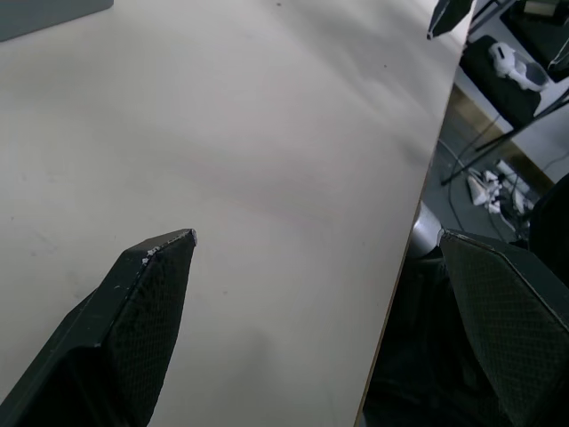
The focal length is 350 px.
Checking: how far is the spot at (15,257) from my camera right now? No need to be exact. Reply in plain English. 10 cm, roughly.
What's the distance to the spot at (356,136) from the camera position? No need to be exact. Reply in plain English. 22 cm, roughly.
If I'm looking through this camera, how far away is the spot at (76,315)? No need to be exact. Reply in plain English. 6 cm or so.
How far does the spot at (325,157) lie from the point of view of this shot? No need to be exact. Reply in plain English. Somewhere near 20 cm.
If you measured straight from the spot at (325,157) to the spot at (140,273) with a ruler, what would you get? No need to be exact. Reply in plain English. approx 14 cm
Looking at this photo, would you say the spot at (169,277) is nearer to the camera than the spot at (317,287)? Yes
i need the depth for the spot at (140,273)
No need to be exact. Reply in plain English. 7 cm from the camera.
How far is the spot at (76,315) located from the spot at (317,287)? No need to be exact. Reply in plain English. Approximately 10 cm.
